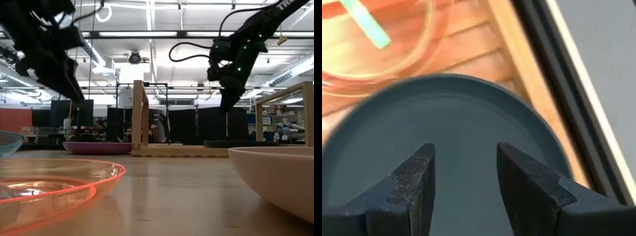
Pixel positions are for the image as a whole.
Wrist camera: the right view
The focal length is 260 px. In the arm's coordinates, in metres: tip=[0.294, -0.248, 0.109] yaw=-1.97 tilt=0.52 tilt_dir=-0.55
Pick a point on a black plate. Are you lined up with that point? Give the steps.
Black plate: at (391, 129)
Going straight down, the gripper lands at: (448, 150)
Offset right in the picture ≈ -0.047 m
Offset up in the picture ≈ 0.015 m
Picture right, in the arm's axes = (cos(yaw), sin(yaw)) = (cos(-1.97), sin(-1.97)) = (-0.389, -0.921)
Picture up, in the arm's axes = (-sin(yaw), cos(yaw)) = (0.921, -0.389)
Move = offset right × picture right + offset up × picture up = -0.047 × (-0.389, -0.921) + 0.015 × (0.921, -0.389) = (0.032, 0.037) m
Goal = tip + move = (0.294, -0.248) + (0.032, 0.037) = (0.326, -0.211) m
Length of the move = √(0.032² + 0.037²) = 0.049 m
Lined up (within 0.02 m)? 0.049 ≥ 0.02, so no
